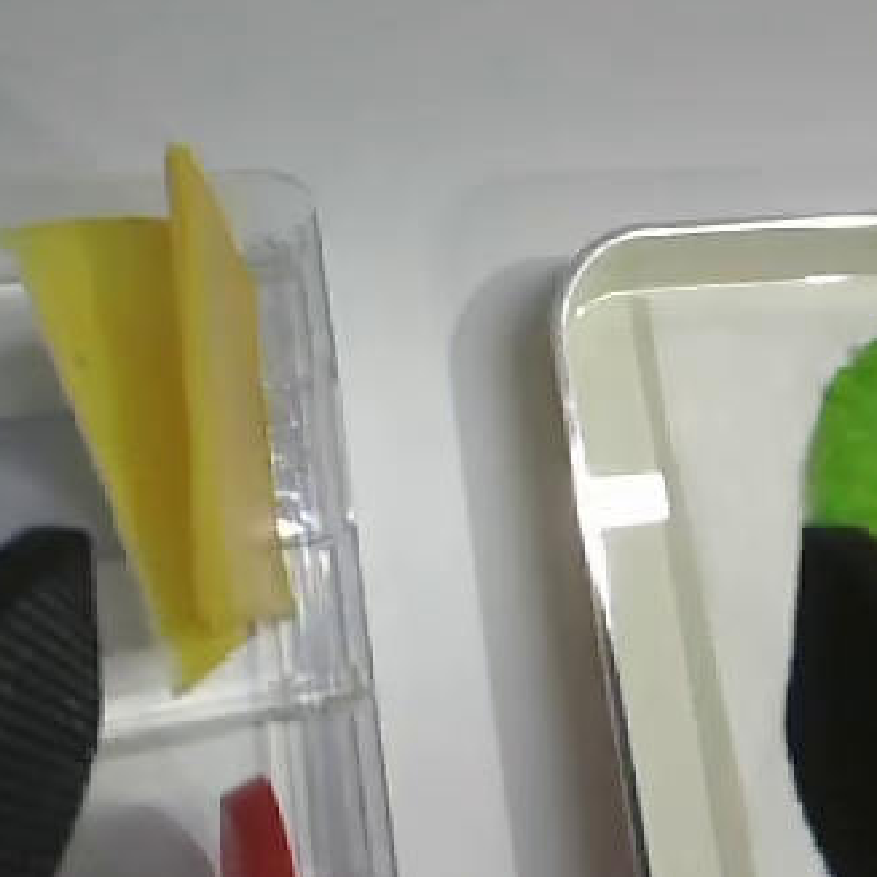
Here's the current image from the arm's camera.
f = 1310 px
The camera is 31 cm above the table.
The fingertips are 19 cm off the table.
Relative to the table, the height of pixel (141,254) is 7 cm.
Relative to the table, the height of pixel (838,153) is 0 cm.
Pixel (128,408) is 8 cm above the table.
